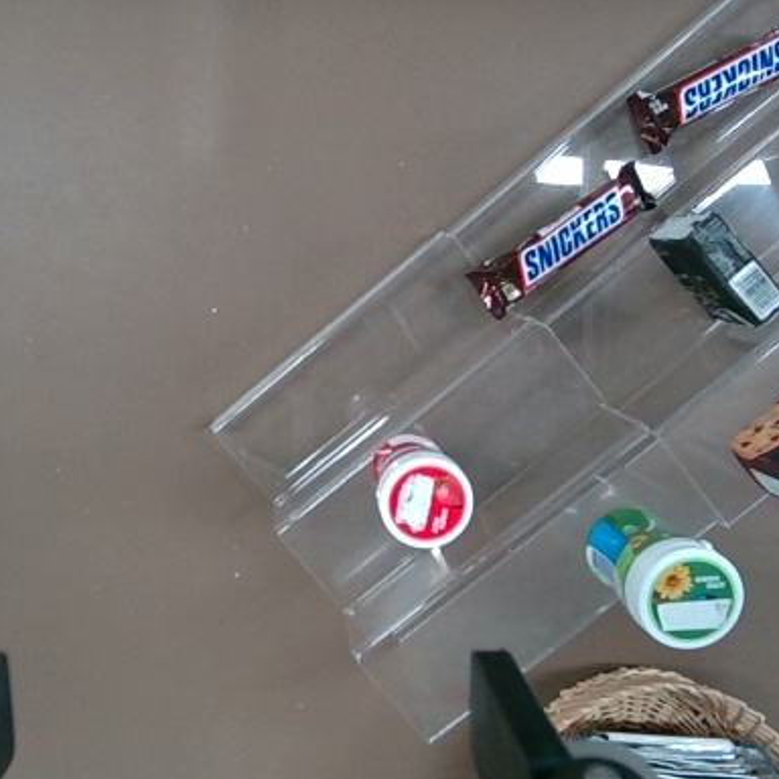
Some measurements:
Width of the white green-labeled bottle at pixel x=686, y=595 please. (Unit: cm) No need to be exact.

It's about 5cm across.

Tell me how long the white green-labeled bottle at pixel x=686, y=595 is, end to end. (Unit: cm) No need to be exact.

8cm end to end.

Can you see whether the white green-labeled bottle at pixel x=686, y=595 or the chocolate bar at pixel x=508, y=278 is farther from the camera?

The chocolate bar, it's more distant.

